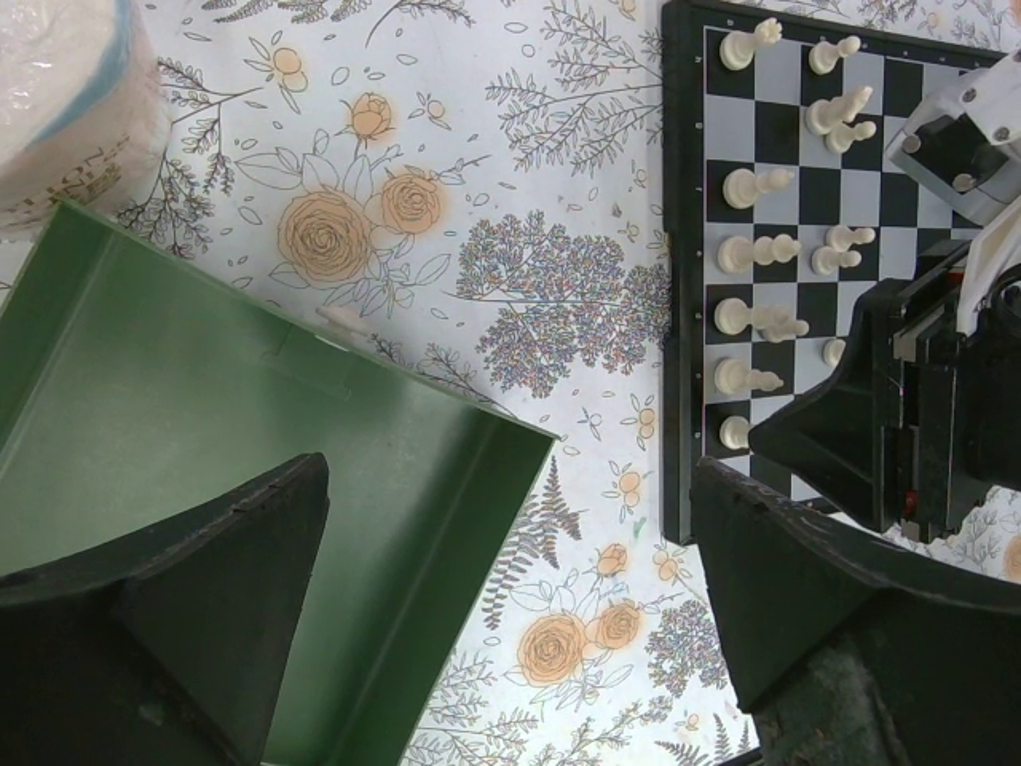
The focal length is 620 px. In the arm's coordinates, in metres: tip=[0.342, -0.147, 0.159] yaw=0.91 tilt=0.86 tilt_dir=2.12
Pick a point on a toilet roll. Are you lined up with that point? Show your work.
Toilet roll: pixel (83, 107)
Going straight down, the gripper lands at: (386, 407)
Offset right in the picture ~ -0.093 m
Offset up in the picture ~ 0.085 m
Picture right, in the arm's axes = (cos(yaw), sin(yaw)) = (cos(0.91), sin(0.91)) = (0.614, 0.790)
Picture up, in the arm's axes = (-sin(yaw), cos(yaw)) = (-0.790, 0.614)
Move = offset right * picture right + offset up * picture up = -0.093 * (0.614, 0.790) + 0.085 * (-0.790, 0.614) = (-0.124, -0.021) m
Goal = tip + move = (0.342, -0.147) + (-0.124, -0.021) = (0.218, -0.168) m
Length of the move = sqrt((-0.124)**2 + (-0.021)**2) = 0.126 m
Lined up (within 0.02 m)? 0.126 >= 0.02, so no
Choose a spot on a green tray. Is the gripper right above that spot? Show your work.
Green tray: pixel (157, 386)
Going straight down, the gripper lands at: (386, 407)
Offset right in the picture ~ -0.092 m
Offset up in the picture ~ 0.011 m
Picture right, in the arm's axes = (cos(yaw), sin(yaw)) = (cos(0.91), sin(0.91)) = (0.614, 0.790)
Picture up, in the arm's axes = (-sin(yaw), cos(yaw)) = (-0.790, 0.614)
Move = offset right * picture right + offset up * picture up = -0.092 * (0.614, 0.790) + 0.011 * (-0.790, 0.614) = (-0.065, -0.066) m
Goal = tip + move = (0.342, -0.147) + (-0.065, -0.066) = (0.277, -0.213) m
Length of the move = sqrt((-0.065)**2 + (-0.066)**2) = 0.093 m
Lined up (within 0.02 m)? 0.093 >= 0.02, so no
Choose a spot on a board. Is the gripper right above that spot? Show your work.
Board: pixel (728, 120)
Going straight down, the gripper lands at: (386, 407)
Offset right in the picture ~ 0.171 m
Offset up in the picture ~ 0.145 m
Picture right, in the arm's axes = (cos(yaw), sin(yaw)) = (cos(0.91), sin(0.91)) = (0.614, 0.790)
Picture up, in the arm's axes = (-sin(yaw), cos(yaw)) = (-0.790, 0.614)
Move = offset right * picture right + offset up * picture up = 0.171 * (0.614, 0.790) + 0.145 * (-0.790, 0.614) = (-0.010, 0.224) m
Goal = tip + move = (0.342, -0.147) + (-0.010, 0.224) = (0.332, 0.077) m
Length of the move = sqrt((-0.010)**2 + 0.224**2) = 0.224 m
Lined up (within 0.02 m)? 0.224 >= 0.02, so no
